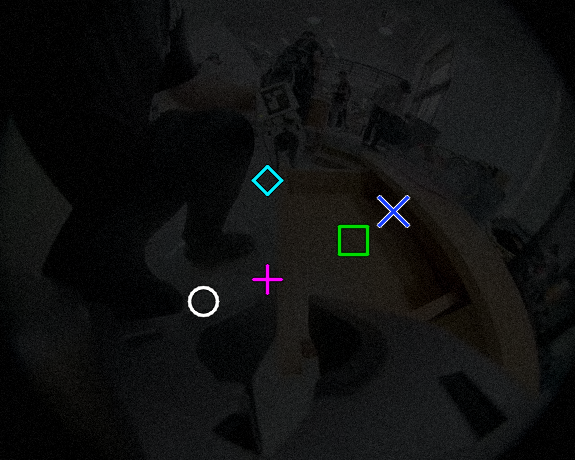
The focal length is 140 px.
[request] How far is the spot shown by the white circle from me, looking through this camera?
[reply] About 402 mm.
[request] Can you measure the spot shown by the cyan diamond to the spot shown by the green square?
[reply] About 1005 mm.
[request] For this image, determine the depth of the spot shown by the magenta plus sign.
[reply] About 511 mm.
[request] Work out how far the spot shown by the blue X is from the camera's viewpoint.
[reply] About 302 mm.
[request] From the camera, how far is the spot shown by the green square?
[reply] About 244 mm.
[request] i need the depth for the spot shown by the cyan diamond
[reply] About 1090 mm.
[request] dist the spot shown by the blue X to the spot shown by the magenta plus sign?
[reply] About 489 mm.
